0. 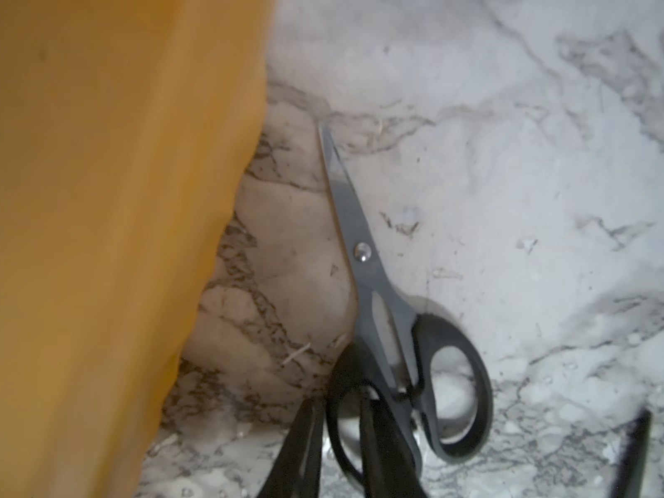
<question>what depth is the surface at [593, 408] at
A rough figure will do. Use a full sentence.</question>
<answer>Seen from the camera, the surface at [593, 408] lies at a depth of 11 cm.</answer>
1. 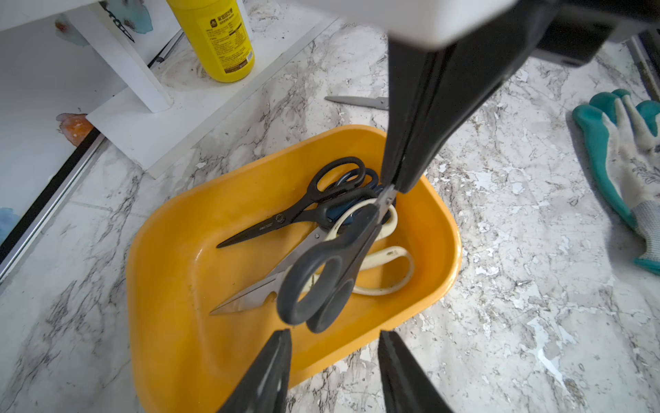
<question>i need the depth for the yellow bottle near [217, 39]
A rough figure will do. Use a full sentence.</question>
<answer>The distance between the lens and the yellow bottle near [217, 39] is 27 cm.</answer>
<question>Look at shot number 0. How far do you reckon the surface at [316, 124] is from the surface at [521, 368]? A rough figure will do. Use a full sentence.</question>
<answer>The distance from the surface at [316, 124] to the surface at [521, 368] is 11 cm.</answer>
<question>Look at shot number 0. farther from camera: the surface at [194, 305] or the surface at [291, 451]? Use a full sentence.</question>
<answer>Measured from the camera, the farther of the surface at [194, 305] and the surface at [291, 451] is the surface at [194, 305].</answer>
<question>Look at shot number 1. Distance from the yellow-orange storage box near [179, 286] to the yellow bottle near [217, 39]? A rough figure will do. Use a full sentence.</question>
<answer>The vector from the yellow bottle near [217, 39] to the yellow-orange storage box near [179, 286] has a length of 26 cm.</answer>
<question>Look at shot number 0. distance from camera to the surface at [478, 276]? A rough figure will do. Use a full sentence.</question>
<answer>From where the picture was taken, the surface at [478, 276] is about 10 cm away.</answer>
